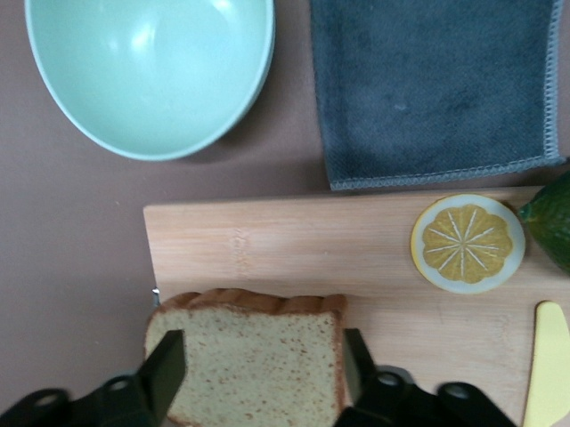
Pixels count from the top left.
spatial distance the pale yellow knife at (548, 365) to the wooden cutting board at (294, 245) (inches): 6
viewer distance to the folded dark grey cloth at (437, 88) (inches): 7
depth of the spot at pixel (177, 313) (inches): 9
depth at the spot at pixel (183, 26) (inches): 8
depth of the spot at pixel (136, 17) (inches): 8
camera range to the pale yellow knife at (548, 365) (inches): 8
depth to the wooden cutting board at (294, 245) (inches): 9
